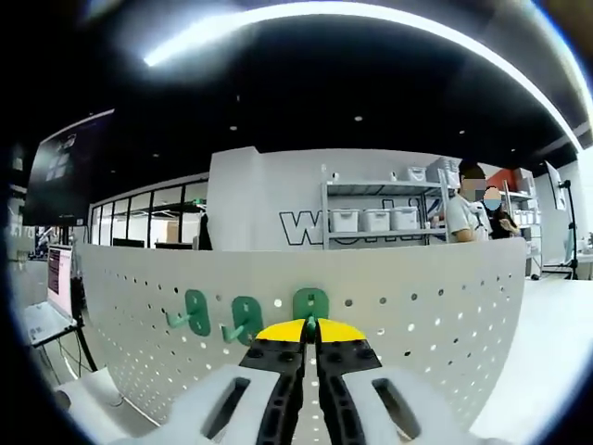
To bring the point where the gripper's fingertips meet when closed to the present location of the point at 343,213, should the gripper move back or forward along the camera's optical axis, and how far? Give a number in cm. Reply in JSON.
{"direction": "forward", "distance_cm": 191.0}

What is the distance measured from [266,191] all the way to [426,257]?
2.677 metres

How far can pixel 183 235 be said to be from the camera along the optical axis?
10.948 feet

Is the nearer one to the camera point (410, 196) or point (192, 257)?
point (192, 257)

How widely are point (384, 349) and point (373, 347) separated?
1.0cm

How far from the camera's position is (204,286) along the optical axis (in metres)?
0.142

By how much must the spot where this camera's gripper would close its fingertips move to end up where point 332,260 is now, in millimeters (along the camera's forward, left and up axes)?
(7, -5, 32)

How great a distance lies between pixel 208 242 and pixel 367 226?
2.023m

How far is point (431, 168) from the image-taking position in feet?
7.174

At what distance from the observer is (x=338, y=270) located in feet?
0.439

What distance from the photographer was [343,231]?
6.711 feet

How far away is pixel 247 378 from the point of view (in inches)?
1.90

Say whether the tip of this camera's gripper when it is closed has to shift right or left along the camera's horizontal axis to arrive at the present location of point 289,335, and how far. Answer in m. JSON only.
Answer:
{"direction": "left", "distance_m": 0.020}

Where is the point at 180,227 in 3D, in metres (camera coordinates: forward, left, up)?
(3.335, 2.572, -0.008)

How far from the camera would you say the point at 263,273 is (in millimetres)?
138

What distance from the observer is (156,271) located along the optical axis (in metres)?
0.149

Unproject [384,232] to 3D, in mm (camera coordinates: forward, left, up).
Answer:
(2058, -838, -56)

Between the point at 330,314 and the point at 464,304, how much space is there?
121 millimetres

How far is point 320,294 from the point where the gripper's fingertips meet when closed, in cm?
1.0

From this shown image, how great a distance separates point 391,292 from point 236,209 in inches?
103.46

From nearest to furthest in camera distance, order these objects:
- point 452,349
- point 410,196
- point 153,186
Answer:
point 452,349, point 410,196, point 153,186

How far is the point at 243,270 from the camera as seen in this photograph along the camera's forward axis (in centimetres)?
14.0

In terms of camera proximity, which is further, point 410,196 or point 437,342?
point 410,196

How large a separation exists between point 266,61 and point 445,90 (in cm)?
209.7

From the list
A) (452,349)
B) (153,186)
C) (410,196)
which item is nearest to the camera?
(452,349)

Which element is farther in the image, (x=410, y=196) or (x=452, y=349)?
(x=410, y=196)

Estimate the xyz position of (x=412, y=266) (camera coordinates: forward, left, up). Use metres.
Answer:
(0.129, -0.077, -0.029)
